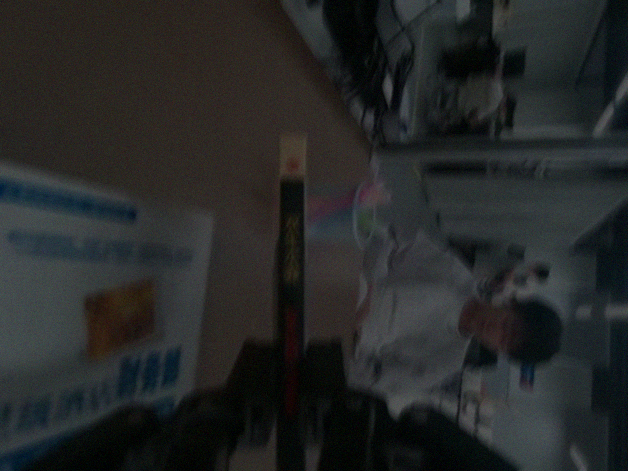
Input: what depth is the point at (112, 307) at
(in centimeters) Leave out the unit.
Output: 24.7
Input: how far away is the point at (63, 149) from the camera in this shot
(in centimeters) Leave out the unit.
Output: 25.5
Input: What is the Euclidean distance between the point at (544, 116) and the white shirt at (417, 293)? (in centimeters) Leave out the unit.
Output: 556.7
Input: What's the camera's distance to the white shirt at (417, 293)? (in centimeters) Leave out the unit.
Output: 127.0
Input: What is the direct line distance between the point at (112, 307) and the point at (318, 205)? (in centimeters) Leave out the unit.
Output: 33.2
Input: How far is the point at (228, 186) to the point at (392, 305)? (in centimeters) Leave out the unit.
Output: 95.8
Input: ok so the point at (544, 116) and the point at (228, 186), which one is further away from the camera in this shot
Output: point at (544, 116)
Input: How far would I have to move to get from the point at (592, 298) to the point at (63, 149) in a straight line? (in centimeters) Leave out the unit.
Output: 706.9
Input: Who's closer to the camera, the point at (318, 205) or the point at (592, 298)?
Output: point at (318, 205)
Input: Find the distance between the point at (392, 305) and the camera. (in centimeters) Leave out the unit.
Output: 126.2
